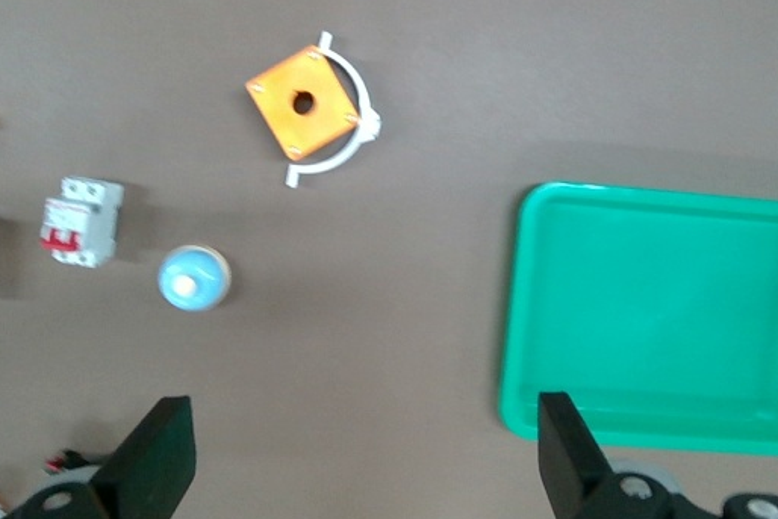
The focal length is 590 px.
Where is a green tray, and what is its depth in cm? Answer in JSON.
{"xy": [675, 309], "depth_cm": 60.8}
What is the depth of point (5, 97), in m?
0.57
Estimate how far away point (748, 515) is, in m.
0.09
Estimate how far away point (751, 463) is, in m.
0.63
